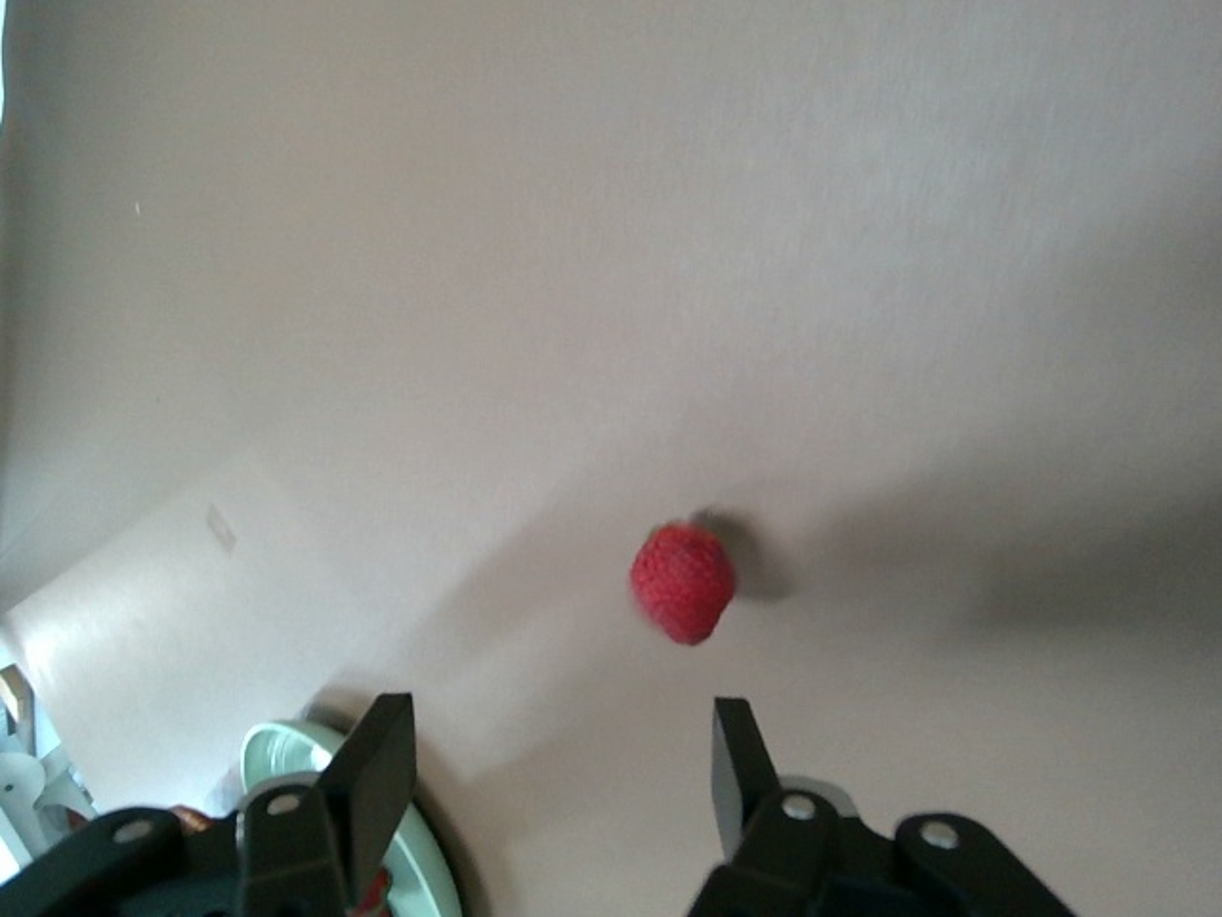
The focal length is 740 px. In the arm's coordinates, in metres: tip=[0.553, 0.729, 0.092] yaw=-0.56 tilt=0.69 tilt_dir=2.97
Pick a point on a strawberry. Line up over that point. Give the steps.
Strawberry: at (680, 577)
Where the gripper would land: (733, 585)
Error right in the picture ≈ -0.012 m
Error up in the picture ≈ 0.003 m
Picture right, in the arm's axes = (cos(yaw), sin(yaw)) = (cos(-0.56), sin(-0.56)) = (0.847, -0.531)
Picture up, in the arm's axes = (-sin(yaw), cos(yaw)) = (0.531, 0.847)
Move = error right * picture right + error up * picture up = -0.012 * (0.847, -0.531) + 0.003 * (0.531, 0.847) = (-0.009, 0.009) m
Goal = tip + move = (0.553, 0.729) + (-0.009, 0.009) = (0.544, 0.738) m
Length of the move = sqrt((-0.009)^2 + 0.009^2) = 0.013 m
Lined up before the move (within 0.02 m)? 0.013 < 0.02, so yes
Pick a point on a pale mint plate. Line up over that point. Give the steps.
Pale mint plate: at (287, 746)
Where the gripper would land: (733, 585)
Error right in the picture ≈ -0.301 m
Error up in the picture ≈ -0.214 m
Picture right, in the arm's axes = (cos(yaw), sin(yaw)) = (cos(-0.56), sin(-0.56)) = (0.847, -0.531)
Picture up, in the arm's axes = (-sin(yaw), cos(yaw)) = (0.531, 0.847)
Move = error right * picture right + error up * picture up = -0.301 * (0.847, -0.531) + (-0.214) * (0.531, 0.847) = (-0.369, -0.021) m
Goal = tip + move = (0.553, 0.729) + (-0.369, -0.021) = (0.184, 0.708) m
Length of the move = sqrt((-0.369)^2 + (-0.021)^2) = 0.370 m
Lined up before the move (within 0.02 m)? 0.370 >= 0.02, so no
